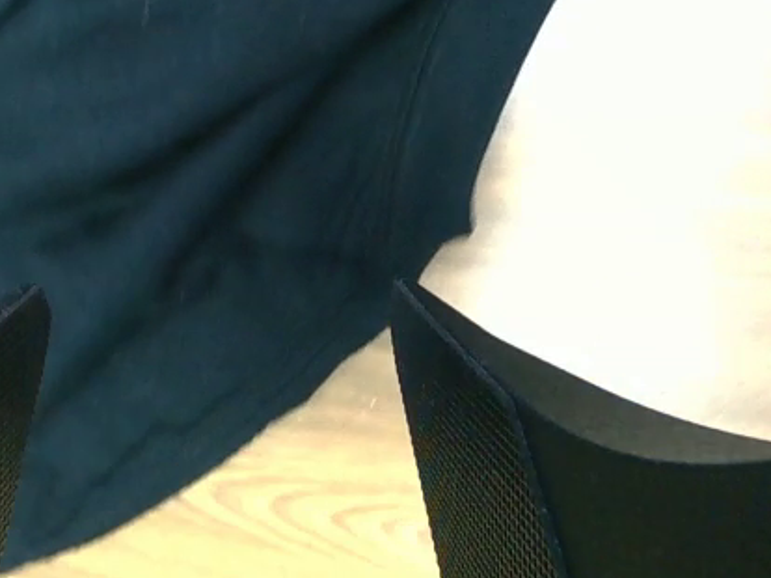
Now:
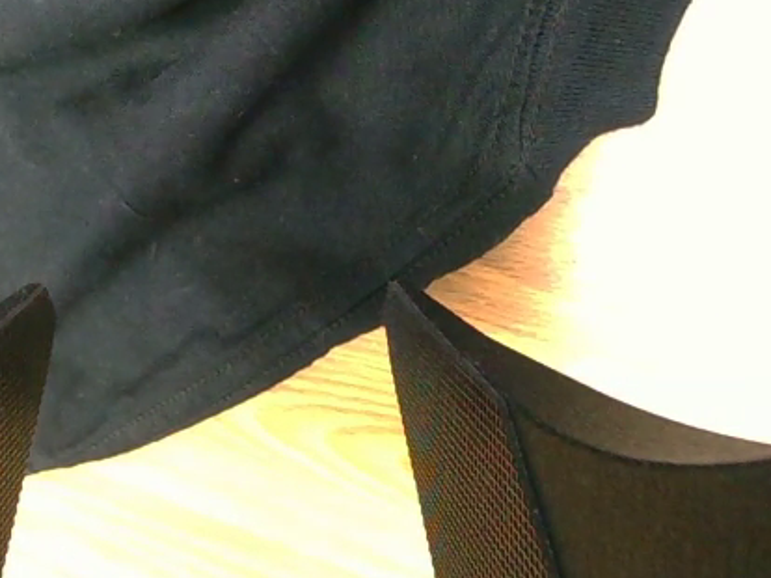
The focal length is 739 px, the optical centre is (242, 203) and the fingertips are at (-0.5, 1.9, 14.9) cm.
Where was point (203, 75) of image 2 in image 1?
[154, 217]
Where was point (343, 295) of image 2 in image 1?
[274, 380]
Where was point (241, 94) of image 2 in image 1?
[183, 229]
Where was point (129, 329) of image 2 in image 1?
[98, 429]
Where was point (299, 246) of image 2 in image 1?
[235, 344]
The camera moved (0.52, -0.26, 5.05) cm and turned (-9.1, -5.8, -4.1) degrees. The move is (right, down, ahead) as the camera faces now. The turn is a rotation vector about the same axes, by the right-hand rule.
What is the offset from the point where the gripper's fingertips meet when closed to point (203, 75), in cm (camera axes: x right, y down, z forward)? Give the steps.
In image 1: (154, 217)
Lens distortion: small
Corrected for the turn = (154, 217) rotated by (9.1, 5.8, 4.1) degrees = (232, 96)
Disparity in x = 232 - 203 = 29 px
Pixels from centre = 232 - 242 = -10 px
Depth = (focal length * move right - pixels from centre * move ahead) / disparity = (739 * 0.52 - (-10) * 5.05) / 29 = (384.28 - (-50.5)) / 29 = 434.78 / 29 = 15.0 cm
Right of the camera = (x - centre x) * depth / focal length = (203 - 242) * 15.0 / 739 = -0.8 cm
Down from the camera = (y - centre y) * depth / focal length = (75 - 203) * 15.0 / 739 = -2.6 cm
Offset = (right, down, depth) - fingertips = (-0.8, -2.6, 15.0) - (-0.5, 1.9, 14.9) = (-0.3, -4.5, 0.1) cm
Is that point where the fingertips would close? no
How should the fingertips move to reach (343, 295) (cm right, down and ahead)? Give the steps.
In image 1: (274, 380)
Lens distortion: small
Corrected for the turn = (274, 380) rotated by (9.1, 5.8, 4.1) degrees = (339, 265)
Disparity in y = 265 - 295 = -30 px
Pixels from centre = 265 - 203 = 62 px
Depth = (focal length * move down - pixels from centre * move ahead) / disparity = (739 * (-0.26) - 62 * 5.05) / (-30) = (-192.14 - 313.1) / (-30) = -505.24 / (-30) = 16.8 cm
Right of the camera = (x - centre x) * depth / focal length = (343 - 242) * 16.8 / 739 = 2.3 cm
Down from the camera = (y - centre y) * depth / focal length = (295 - 203) * 16.8 / 739 = 2.1 cm
Offset = (right, down, depth) - fingertips = (2.3, 2.1, 16.8) - (-0.5, 1.9, 14.9) = (2.8, 0.2, 1.9) cm
Is that point where the fingertips would close? maybe
